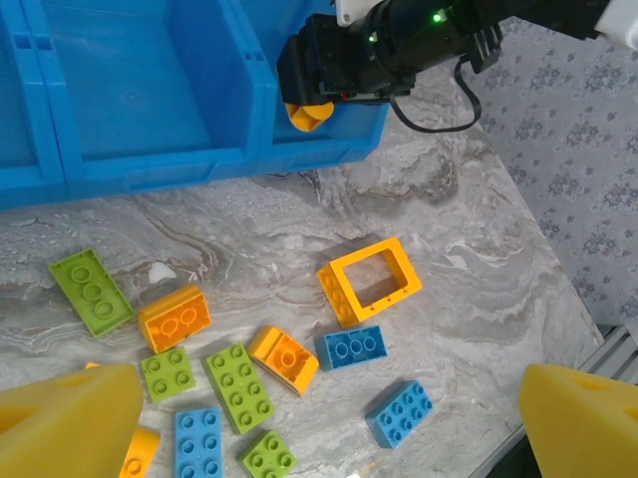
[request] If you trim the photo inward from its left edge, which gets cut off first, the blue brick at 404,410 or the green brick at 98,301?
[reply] the green brick
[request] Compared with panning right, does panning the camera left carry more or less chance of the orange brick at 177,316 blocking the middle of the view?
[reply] more
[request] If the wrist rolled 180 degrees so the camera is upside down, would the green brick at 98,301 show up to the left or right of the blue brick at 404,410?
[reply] right
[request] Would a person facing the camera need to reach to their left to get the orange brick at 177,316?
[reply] no
